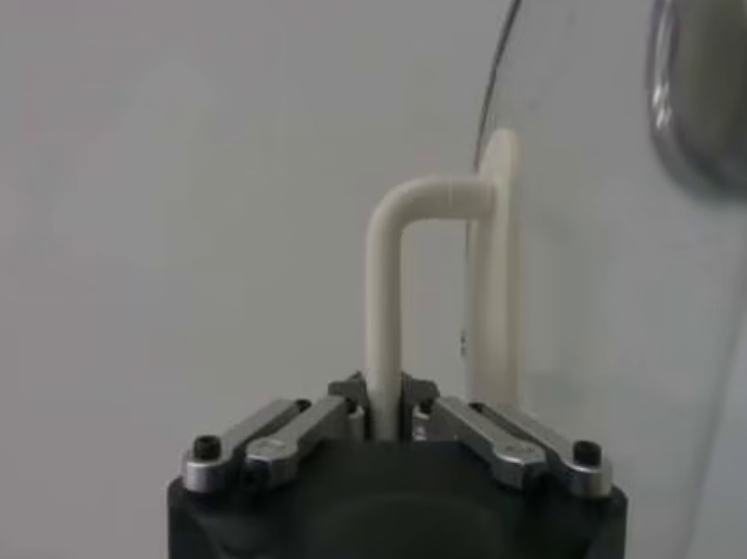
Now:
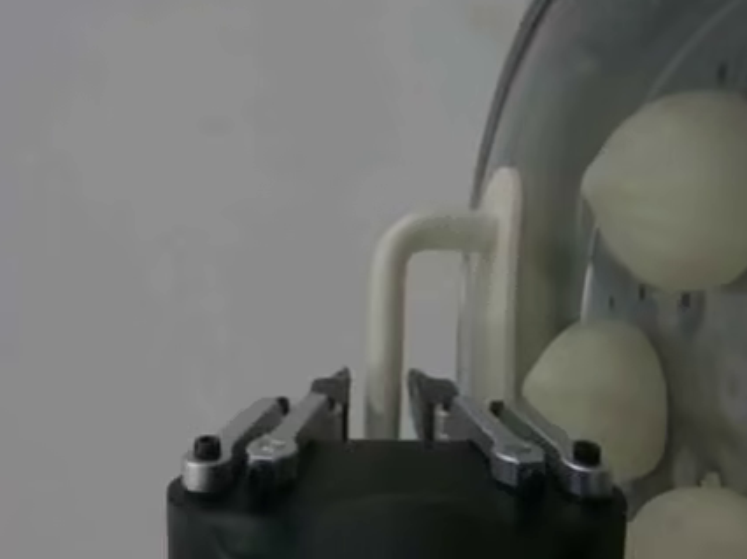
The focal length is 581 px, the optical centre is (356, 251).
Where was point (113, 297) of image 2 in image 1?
out of view
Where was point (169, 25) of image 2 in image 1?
out of view
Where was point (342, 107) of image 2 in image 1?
out of view
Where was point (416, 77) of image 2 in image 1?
out of view
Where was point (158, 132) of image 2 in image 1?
out of view
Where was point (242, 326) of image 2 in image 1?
[412, 8]
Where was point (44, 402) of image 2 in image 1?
[231, 53]
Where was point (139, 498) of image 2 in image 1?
[306, 145]
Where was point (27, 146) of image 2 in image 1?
out of view
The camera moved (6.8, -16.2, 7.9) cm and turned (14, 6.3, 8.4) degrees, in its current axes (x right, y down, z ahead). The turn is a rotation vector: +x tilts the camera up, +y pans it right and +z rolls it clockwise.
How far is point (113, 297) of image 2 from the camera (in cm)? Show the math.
Same point in image 1: out of view, so can't triangulate
Estimated depth ≈ 52.6 cm
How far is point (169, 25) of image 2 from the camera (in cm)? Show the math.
Same point in image 1: out of view, so can't triangulate
Estimated depth ≈ 58.4 cm
